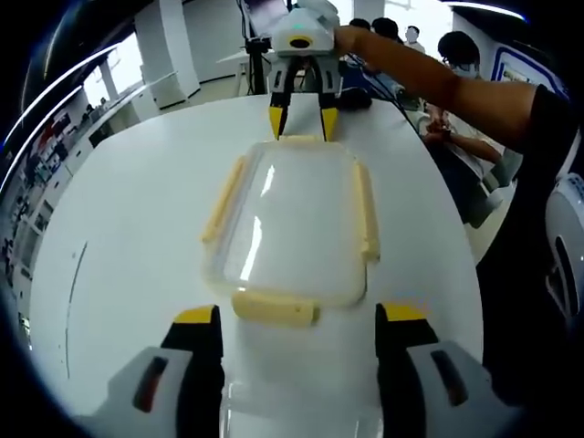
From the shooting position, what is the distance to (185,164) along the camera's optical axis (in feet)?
0.824

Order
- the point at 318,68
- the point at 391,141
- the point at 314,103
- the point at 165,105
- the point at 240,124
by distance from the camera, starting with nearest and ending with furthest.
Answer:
the point at 318,68, the point at 391,141, the point at 240,124, the point at 314,103, the point at 165,105

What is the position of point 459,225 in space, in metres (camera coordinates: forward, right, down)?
(0.168, 0.193, 0.009)

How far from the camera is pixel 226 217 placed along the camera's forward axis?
18.2 centimetres

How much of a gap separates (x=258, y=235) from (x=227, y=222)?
0.116ft

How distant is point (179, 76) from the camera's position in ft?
7.533

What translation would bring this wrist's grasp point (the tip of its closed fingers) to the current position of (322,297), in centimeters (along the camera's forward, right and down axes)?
(1.6, 2.3, 1.1)

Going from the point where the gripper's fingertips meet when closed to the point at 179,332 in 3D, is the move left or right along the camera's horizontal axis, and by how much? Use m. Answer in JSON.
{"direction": "left", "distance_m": 0.054}

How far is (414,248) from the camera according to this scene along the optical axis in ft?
0.520

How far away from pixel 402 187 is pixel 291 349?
20.6 cm

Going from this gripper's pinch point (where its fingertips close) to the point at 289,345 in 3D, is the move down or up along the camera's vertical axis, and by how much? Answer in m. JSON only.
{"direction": "down", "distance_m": 0.044}

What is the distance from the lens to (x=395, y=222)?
177 mm

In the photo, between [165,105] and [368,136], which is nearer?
[368,136]

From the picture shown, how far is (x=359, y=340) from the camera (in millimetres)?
118

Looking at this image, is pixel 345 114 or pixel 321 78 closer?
pixel 321 78

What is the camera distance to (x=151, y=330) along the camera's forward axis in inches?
4.72

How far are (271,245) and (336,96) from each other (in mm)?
202

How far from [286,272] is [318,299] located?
34mm

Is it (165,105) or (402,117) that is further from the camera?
(165,105)

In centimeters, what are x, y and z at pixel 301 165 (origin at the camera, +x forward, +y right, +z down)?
(22.7, 0.6, -6.3)

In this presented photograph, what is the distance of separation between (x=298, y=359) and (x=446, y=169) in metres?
0.758

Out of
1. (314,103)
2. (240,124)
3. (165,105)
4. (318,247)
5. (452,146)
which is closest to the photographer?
(318,247)

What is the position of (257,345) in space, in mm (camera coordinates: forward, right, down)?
(121, -30, 97)

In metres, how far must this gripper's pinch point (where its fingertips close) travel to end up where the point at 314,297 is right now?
0.026

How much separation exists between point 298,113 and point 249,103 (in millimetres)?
136

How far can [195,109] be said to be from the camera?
39.6 centimetres

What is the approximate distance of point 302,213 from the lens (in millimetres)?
186
